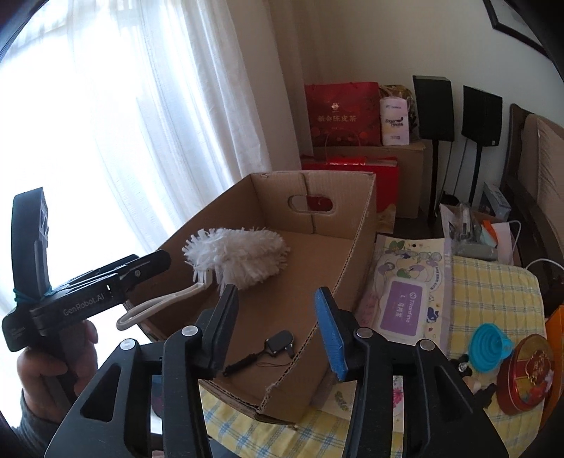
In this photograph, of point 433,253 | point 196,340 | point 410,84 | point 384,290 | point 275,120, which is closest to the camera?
point 196,340

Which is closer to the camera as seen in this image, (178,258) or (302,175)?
(178,258)

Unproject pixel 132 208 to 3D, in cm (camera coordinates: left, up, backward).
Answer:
(26.7, 4.7, -33.6)

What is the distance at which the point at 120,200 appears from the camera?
12.31 inches

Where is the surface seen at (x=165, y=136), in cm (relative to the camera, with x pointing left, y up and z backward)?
(20.7, 18.2, -33.7)

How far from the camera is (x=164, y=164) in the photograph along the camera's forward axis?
1.161 feet

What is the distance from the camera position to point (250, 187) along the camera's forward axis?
16.84 inches

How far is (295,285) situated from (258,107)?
1.052 feet

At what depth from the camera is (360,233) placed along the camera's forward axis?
0.209m

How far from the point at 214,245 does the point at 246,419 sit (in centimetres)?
23.2

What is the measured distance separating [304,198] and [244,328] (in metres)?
0.261

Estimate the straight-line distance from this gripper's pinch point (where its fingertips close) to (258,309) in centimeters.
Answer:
21.1

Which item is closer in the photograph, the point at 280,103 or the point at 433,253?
the point at 433,253

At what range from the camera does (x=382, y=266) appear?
0.314 metres

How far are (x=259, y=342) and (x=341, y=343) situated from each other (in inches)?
9.34

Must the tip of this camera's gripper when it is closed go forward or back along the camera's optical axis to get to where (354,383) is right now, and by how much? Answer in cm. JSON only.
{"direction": "forward", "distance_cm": 6.3}

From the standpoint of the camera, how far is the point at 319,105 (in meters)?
0.558

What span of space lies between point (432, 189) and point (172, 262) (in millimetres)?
932

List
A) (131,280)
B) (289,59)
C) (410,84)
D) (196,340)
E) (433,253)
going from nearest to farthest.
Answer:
(196,340), (131,280), (433,253), (289,59), (410,84)

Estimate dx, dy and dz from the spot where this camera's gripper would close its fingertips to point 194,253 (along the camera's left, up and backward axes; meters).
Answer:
(0.111, 0.011, -0.147)

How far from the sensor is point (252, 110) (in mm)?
336

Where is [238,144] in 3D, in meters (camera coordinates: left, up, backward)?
(0.073, 0.171, -0.385)

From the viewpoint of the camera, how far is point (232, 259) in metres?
0.304

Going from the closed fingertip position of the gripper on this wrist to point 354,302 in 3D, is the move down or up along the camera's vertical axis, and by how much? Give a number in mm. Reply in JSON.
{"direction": "down", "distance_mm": 48}

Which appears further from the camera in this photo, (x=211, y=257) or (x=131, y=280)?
(x=211, y=257)

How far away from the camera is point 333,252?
15.03 inches

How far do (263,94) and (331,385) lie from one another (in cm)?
47.8
